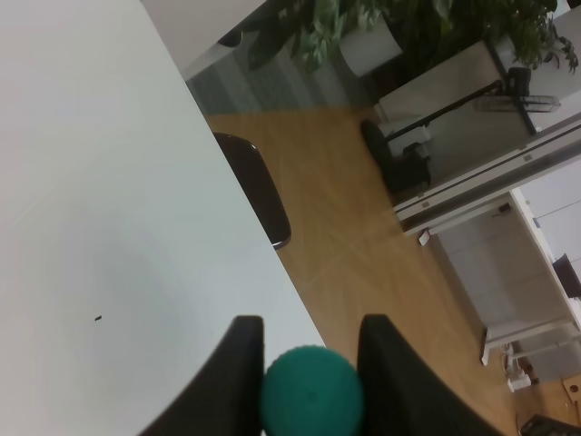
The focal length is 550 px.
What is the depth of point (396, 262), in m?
3.210
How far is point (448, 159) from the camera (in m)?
4.064
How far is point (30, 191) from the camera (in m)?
0.360
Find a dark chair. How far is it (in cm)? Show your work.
Pixel: (258, 196)
Edges: (232, 135), (288, 241)
Size in the image = √((288 - 232)² + (241 - 135)²) = 120 px
True size ≈ 27.0 cm
Distance from the camera = focal length · true size / size in the image = 550 · 27.0 / 120 = 123.8 cm
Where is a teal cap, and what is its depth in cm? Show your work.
Pixel: (310, 401)
Edges: (261, 390), (361, 390)
Size in the image = 361 - 261 = 100 px
True size ≈ 1.9 cm
Distance from the camera = focal length · true size / size in the image = 550 · 1.9 / 100 = 10.4 cm
